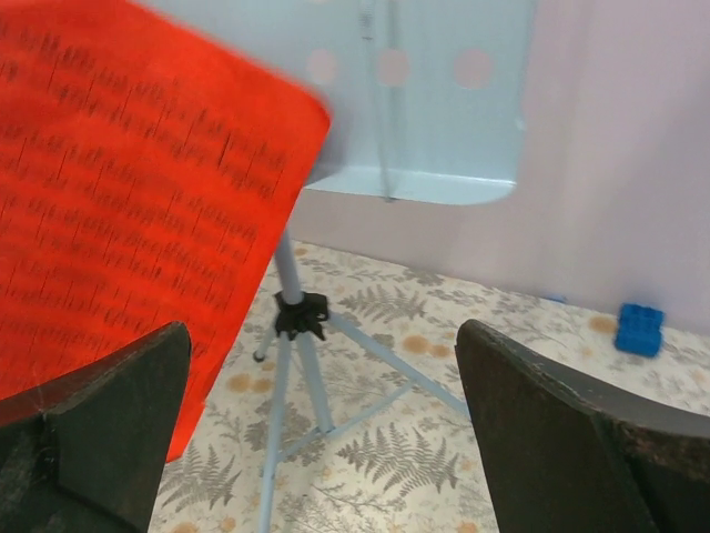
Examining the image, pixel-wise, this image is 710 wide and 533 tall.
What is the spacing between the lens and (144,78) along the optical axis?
0.261m

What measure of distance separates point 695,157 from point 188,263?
24.61 inches

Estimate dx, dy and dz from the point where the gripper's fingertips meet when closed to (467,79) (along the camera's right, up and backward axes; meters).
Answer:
(0.068, 0.117, -0.105)

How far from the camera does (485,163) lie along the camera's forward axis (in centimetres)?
26.9

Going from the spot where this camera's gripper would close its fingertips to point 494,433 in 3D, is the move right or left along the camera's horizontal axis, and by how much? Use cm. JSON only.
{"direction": "right", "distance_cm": 4.4}

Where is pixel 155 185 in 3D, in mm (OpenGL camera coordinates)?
(-119, 48, -279)

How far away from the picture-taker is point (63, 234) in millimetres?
270

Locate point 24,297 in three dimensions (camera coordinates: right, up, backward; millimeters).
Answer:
(-198, -18, -273)

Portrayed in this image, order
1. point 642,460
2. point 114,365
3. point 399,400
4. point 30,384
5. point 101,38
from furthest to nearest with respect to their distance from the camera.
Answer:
point 399,400, point 30,384, point 101,38, point 114,365, point 642,460

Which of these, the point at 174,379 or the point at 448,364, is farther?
the point at 448,364

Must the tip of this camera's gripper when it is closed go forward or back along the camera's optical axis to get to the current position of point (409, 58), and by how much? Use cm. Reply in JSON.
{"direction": "forward", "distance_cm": 11.0}

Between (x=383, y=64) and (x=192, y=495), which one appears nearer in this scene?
(x=383, y=64)

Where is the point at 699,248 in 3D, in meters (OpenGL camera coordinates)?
(0.467, 0.025, -0.677)

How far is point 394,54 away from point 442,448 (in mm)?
519

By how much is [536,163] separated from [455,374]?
1.076 ft

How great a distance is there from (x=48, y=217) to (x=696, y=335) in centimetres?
84.0

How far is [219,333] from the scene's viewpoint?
322 millimetres

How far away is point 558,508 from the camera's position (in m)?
0.087

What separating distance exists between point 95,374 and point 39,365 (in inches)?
9.71

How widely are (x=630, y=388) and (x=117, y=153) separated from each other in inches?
27.43

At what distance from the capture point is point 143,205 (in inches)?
11.04

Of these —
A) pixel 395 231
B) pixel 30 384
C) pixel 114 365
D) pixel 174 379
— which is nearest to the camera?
pixel 114 365

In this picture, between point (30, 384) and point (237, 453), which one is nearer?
point (30, 384)

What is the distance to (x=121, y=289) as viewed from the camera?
0.291m

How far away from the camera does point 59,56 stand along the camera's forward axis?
0.244 metres

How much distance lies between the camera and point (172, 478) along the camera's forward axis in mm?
631

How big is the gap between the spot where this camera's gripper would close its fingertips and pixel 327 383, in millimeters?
605
